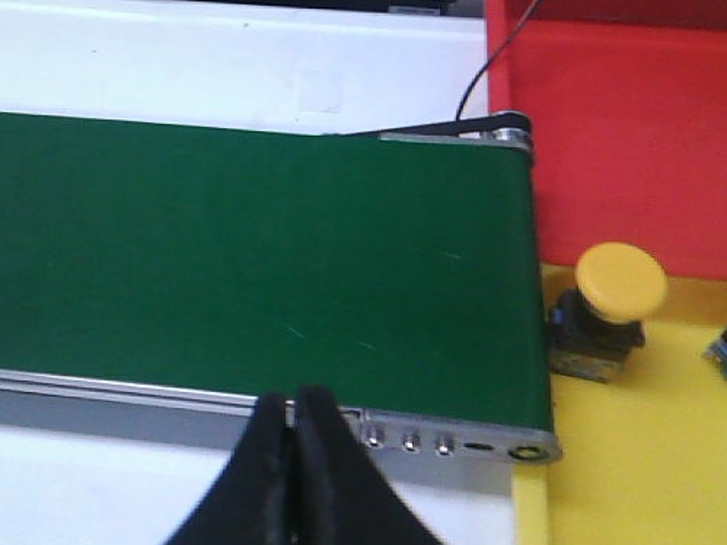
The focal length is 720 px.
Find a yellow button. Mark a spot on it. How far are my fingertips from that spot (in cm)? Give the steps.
Where the fingertips would meet: pixel (308, 448), depth ≈ 11.7 cm
Yellow button: pixel (619, 279), depth ≈ 31.4 cm
Forward = object depth − fingertip depth = 31.4 − 11.7 = 19.7 cm
Right of the fingertips ≈ 14.0 cm
Down from the fingertips ≈ -2.0 cm
Distance = √(forward² + right² + down²) = √(19.7² + 14.0² + (-2.0)²) = 24.3 cm
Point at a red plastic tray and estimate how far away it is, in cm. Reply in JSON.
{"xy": [633, 70], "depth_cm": 49.5}
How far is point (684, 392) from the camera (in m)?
0.363
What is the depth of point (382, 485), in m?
0.083
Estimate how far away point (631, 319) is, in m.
0.309
